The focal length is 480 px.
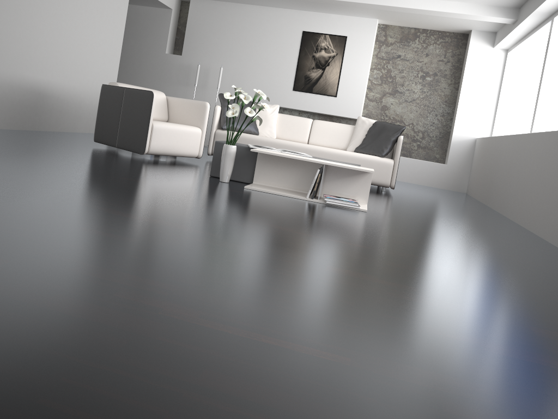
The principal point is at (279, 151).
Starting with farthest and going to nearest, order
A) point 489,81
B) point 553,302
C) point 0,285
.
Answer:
1. point 489,81
2. point 553,302
3. point 0,285

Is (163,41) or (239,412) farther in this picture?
(163,41)

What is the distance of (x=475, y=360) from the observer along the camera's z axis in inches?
49.7

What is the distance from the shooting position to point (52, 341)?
100 cm

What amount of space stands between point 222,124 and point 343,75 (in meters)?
2.87

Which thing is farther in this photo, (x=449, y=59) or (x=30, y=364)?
(x=449, y=59)

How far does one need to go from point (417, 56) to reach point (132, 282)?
7262mm

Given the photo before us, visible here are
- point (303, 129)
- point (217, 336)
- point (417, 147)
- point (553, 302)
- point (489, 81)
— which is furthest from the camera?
point (417, 147)

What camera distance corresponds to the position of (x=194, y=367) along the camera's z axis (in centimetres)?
99

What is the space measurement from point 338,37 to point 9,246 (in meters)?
6.93

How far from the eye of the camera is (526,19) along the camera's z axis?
5.68 metres

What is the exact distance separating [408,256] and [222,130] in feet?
12.1

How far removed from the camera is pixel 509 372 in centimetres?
122

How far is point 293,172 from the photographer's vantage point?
158 inches

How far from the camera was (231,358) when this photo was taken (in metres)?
1.05

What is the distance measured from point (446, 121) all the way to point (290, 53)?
9.16ft

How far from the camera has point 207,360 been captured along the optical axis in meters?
1.03

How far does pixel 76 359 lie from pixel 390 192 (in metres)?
4.88

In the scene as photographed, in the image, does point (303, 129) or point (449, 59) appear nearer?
point (303, 129)

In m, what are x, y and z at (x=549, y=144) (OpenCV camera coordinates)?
(2.28, -0.06, 4.06)

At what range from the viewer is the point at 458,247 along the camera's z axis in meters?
2.80

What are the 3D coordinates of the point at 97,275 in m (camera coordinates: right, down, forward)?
(-0.53, 0.36, 1.41)

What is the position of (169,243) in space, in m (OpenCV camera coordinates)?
(-0.43, 0.36, 1.87)
